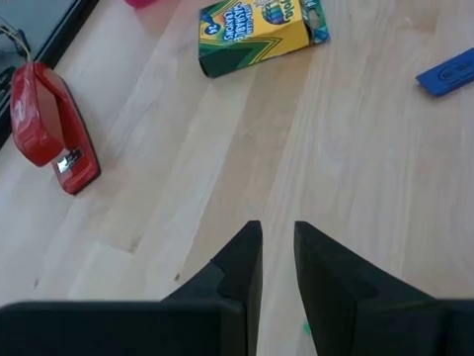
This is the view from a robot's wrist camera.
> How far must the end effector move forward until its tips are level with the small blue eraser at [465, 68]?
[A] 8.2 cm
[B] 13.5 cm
[B] 13.5 cm
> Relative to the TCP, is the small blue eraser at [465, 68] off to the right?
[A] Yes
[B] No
[A] Yes
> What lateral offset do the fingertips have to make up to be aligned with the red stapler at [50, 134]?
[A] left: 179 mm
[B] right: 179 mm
[A] left: 179 mm
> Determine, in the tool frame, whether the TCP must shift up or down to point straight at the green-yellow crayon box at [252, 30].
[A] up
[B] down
[A] up
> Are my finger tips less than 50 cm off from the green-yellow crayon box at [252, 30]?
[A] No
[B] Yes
[B] Yes
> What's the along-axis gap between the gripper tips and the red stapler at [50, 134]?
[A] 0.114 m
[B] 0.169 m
[B] 0.169 m
